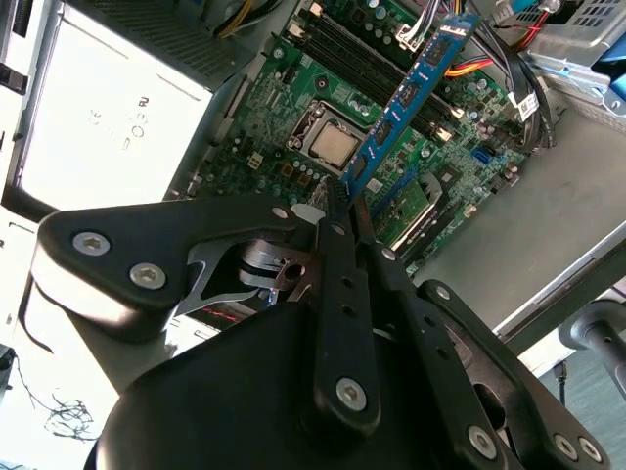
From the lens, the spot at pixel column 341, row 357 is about 2.9 in away.
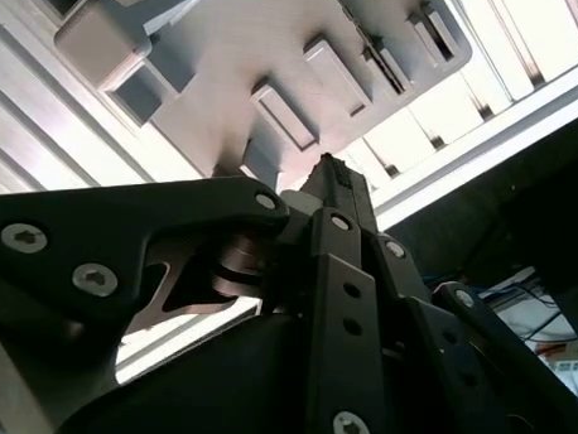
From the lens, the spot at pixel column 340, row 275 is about 3.9 in away.
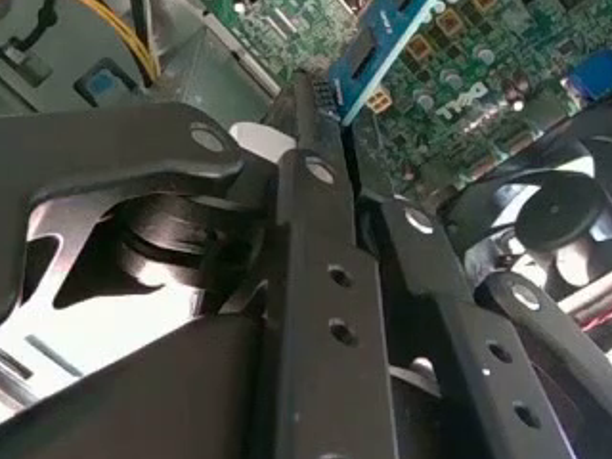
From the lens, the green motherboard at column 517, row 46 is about 14.2 in away.
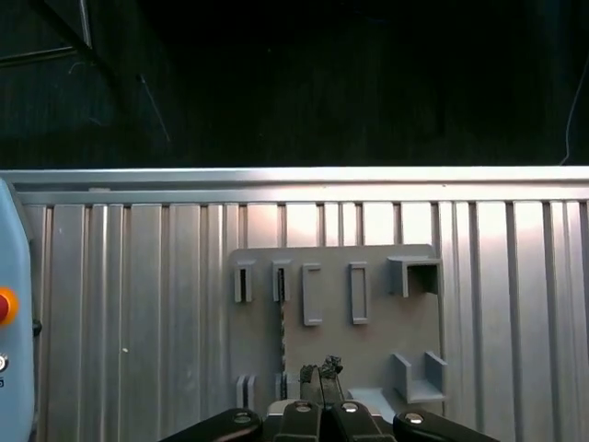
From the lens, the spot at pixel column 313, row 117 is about 48.0 in away.
